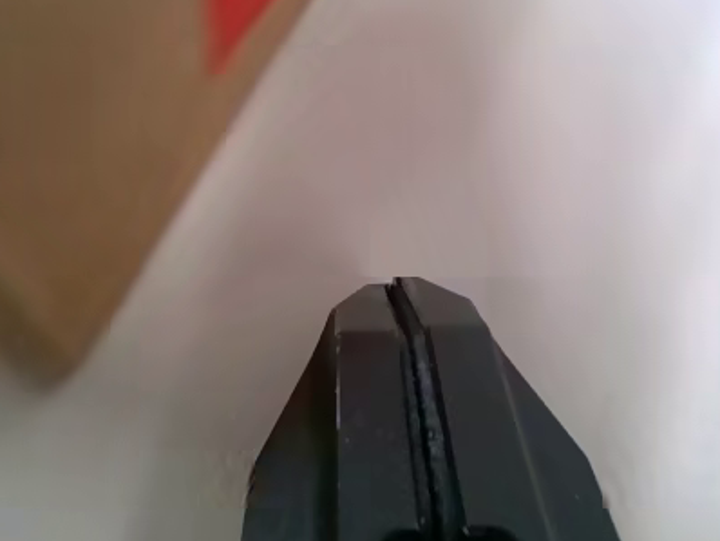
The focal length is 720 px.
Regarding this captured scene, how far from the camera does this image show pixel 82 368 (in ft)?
0.300

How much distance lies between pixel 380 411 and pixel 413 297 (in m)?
0.019

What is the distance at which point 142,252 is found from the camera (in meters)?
0.098

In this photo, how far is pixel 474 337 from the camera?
0.240 ft

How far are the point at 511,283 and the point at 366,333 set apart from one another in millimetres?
44

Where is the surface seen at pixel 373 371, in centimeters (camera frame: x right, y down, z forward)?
(0.1, 1.0, 6.9)

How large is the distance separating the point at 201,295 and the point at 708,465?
75mm

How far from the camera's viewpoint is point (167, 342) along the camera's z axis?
0.095 metres

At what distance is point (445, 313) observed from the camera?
0.077 metres

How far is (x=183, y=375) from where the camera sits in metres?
0.092

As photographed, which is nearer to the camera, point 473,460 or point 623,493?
point 473,460

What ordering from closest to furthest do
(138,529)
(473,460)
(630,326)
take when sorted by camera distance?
(473,460)
(138,529)
(630,326)

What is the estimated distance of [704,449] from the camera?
0.102 metres

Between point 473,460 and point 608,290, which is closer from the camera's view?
point 473,460

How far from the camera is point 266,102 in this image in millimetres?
118

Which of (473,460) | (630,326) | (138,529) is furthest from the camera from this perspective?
(630,326)

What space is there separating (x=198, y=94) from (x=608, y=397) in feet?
0.241

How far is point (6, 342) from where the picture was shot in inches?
3.17

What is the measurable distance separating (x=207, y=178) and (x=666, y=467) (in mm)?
79

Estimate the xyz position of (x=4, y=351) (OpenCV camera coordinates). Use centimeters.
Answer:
(-4.1, 0.9, 8.2)

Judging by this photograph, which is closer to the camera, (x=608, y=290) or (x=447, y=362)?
(x=447, y=362)

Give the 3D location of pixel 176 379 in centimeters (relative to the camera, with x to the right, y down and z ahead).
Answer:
(-2.4, 1.4, 9.2)

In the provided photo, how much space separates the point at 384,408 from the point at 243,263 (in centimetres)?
4.3
